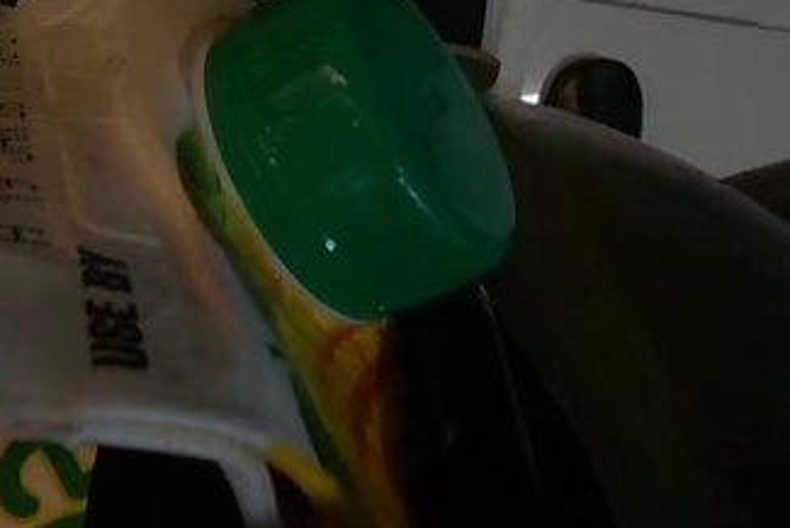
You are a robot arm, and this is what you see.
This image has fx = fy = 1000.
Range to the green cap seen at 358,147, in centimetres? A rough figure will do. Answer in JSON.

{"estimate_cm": 7}

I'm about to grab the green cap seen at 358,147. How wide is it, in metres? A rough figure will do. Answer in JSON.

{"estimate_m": 0.02}

